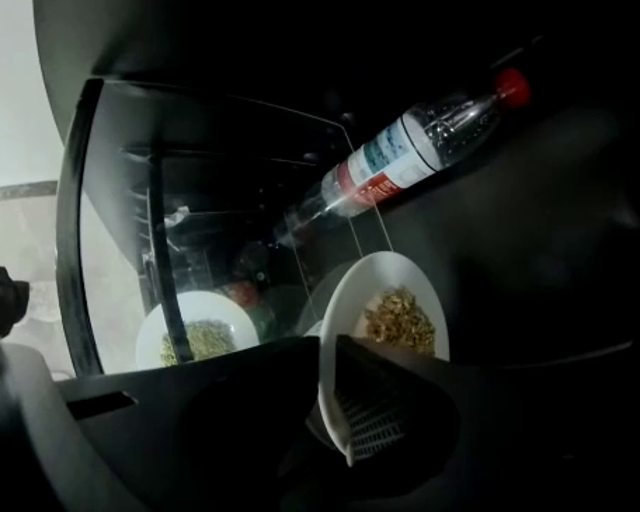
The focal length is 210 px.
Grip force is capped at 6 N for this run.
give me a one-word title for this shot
Dishes
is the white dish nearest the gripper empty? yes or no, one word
No
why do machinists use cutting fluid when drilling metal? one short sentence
It cools and lubricates the cut, so the tool lasts longer.
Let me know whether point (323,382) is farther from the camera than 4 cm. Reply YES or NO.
YES.
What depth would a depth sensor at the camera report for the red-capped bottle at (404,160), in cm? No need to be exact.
17 cm.
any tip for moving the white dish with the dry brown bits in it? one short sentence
Keep it level and move slowly so the contents don't spill.
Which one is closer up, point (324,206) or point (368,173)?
Point (368,173).
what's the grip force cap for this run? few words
6 N
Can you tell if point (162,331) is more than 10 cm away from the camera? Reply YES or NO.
YES.
